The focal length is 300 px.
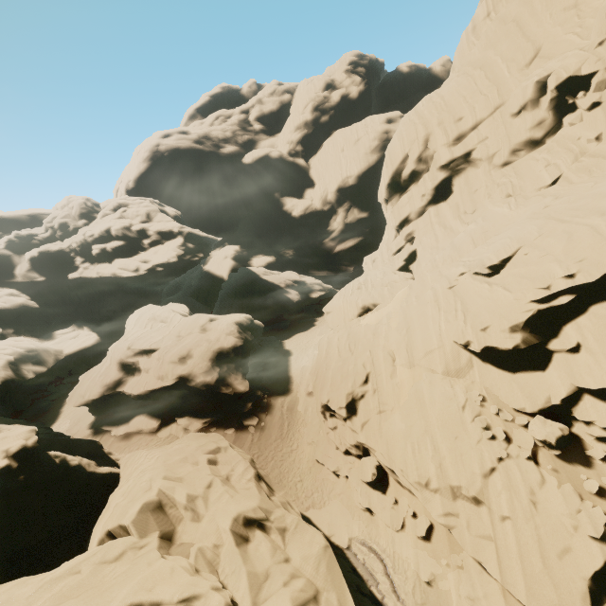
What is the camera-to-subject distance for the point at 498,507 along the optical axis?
479 inches

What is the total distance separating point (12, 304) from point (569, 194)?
61.7 meters

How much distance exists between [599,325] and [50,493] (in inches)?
943

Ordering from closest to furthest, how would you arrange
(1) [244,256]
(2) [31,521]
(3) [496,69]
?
(2) [31,521]
(3) [496,69]
(1) [244,256]

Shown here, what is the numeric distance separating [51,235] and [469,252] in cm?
6538

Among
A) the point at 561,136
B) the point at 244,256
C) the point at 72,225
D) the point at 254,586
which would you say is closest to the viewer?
the point at 254,586

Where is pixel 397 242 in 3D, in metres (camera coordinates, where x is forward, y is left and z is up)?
(39.84, -12.39, 7.91)

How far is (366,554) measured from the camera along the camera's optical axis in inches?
564

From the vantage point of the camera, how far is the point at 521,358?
48.1 ft

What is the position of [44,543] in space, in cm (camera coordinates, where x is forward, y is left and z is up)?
(1262, 1079, -1000)

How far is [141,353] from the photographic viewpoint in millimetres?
28031

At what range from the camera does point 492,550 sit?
1202 cm

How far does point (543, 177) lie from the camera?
67.7ft

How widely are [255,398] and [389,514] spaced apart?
546 inches

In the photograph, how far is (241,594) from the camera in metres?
9.07

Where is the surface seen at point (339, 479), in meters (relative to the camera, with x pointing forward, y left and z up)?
(18.23, -2.19, -10.63)

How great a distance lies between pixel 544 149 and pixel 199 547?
30386mm

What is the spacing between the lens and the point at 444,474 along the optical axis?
13539mm

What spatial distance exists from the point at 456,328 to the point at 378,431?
7418mm

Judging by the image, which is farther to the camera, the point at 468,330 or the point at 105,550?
the point at 468,330

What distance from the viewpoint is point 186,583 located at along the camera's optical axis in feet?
27.2

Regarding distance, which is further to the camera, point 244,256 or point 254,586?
point 244,256
